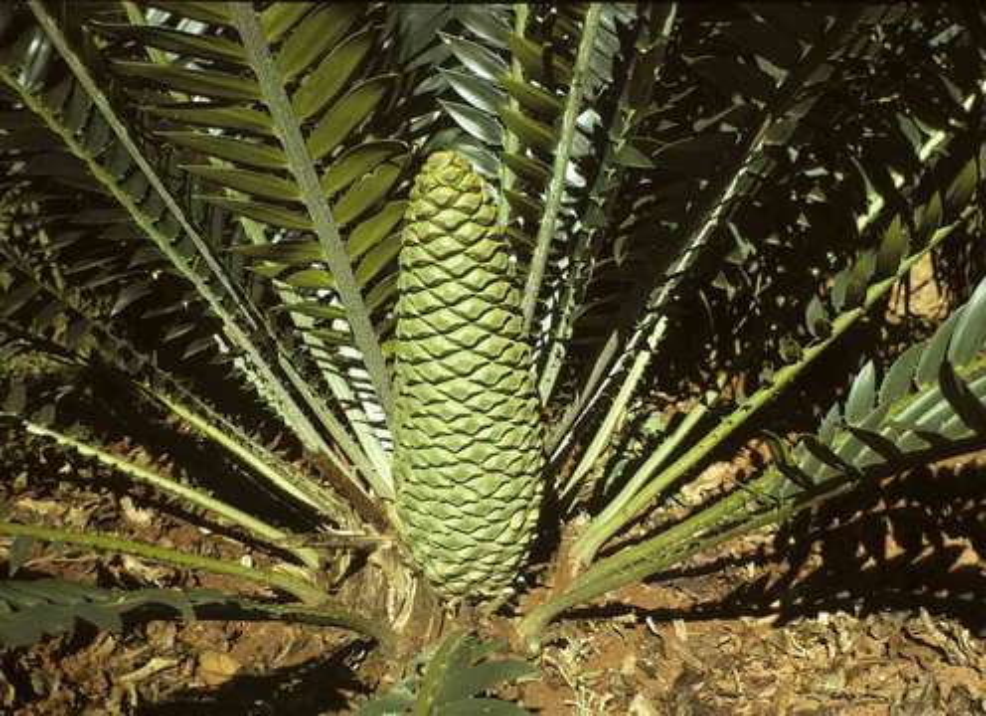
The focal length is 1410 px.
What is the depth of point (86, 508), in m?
1.711
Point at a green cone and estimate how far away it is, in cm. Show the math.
Location: (462, 390)
Opposite edges: (450, 152), (478, 597)
Size in the image = √((478 − 450)² + (597 − 152)²) = 446 px
Real size ≈ 40.0 cm
Distance from the camera = focal length × real size ÷ size in the image = 1410 × 40.0 ÷ 446 = 126.5 cm
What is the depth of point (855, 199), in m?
1.357
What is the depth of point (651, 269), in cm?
131.4
